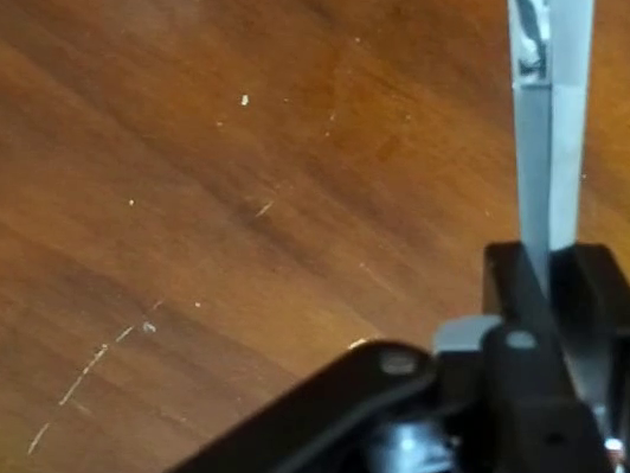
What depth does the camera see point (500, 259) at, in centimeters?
16.0
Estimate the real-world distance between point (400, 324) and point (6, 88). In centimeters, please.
16.2
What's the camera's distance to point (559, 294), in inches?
6.4
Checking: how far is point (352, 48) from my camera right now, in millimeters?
307
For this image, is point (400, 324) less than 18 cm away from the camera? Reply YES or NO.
NO
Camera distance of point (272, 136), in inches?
12.3
